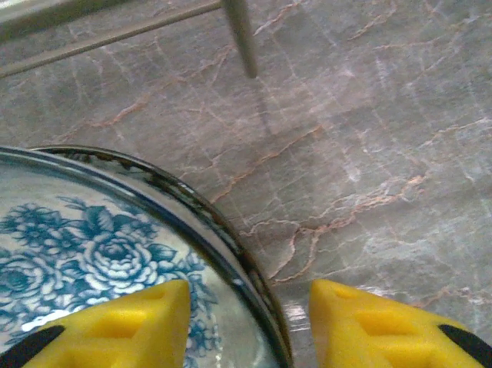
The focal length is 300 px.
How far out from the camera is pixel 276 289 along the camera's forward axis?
0.13 meters

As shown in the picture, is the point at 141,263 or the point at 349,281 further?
the point at 349,281

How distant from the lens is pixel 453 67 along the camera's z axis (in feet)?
0.39

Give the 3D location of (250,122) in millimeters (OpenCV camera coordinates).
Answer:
(0, -25, 127)

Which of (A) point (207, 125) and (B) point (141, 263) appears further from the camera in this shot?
(A) point (207, 125)

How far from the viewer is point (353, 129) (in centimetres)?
12.3

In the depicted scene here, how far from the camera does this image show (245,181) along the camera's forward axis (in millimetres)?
128

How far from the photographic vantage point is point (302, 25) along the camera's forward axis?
12.3 cm

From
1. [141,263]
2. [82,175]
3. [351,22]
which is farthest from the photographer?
[351,22]

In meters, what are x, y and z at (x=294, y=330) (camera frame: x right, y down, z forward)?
(0.020, 0.064, 0.128)

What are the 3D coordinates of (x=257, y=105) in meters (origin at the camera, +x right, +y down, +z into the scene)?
(0.003, -0.032, 0.127)

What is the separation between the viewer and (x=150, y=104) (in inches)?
5.15

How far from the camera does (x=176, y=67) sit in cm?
12.9

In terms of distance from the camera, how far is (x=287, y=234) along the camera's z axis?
0.13 meters

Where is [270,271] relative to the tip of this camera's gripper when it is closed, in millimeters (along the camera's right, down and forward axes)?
(9, 3, 35)

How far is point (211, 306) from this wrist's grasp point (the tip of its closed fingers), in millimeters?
14

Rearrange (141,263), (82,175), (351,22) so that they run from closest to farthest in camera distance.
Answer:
(82,175) < (141,263) < (351,22)

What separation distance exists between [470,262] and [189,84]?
0.450 feet

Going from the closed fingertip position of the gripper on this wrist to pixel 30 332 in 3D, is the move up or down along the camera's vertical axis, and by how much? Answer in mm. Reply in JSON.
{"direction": "down", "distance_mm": 18}

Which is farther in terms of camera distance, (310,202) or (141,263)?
(310,202)

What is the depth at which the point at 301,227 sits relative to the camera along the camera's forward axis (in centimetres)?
12.7

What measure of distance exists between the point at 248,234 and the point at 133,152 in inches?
2.44

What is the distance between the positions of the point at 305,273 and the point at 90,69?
130 mm

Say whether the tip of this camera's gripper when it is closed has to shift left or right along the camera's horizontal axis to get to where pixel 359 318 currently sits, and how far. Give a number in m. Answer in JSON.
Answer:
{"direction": "right", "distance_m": 0.026}

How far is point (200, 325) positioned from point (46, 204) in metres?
0.06

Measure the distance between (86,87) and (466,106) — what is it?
16.1 centimetres
